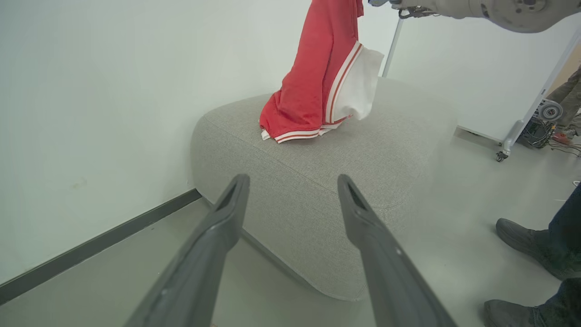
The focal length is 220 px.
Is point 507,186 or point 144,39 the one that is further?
point 507,186

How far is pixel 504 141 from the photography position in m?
1.377

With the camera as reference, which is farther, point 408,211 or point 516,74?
point 516,74

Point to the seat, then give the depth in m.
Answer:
(378,154), 0.463 m

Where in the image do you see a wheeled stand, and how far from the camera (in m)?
(501,155), 1.368 m

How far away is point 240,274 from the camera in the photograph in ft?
1.862

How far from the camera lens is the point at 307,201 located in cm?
39.9

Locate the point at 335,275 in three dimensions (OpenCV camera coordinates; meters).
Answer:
(0.082, 0.194, 0.414)

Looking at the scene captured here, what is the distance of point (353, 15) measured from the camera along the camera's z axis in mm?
375

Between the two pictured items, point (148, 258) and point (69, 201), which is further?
point (148, 258)

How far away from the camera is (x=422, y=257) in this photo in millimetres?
664

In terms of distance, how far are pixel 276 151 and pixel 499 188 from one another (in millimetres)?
1241

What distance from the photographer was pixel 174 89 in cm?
55.0

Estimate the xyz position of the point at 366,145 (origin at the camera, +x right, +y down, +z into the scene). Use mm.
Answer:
(164, -60, 483)

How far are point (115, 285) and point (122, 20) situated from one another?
581 mm

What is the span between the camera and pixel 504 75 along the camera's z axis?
124.4cm

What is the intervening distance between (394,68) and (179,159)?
56.30 inches

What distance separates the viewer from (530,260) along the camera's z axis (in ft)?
2.347

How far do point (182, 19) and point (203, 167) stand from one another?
0.348 metres
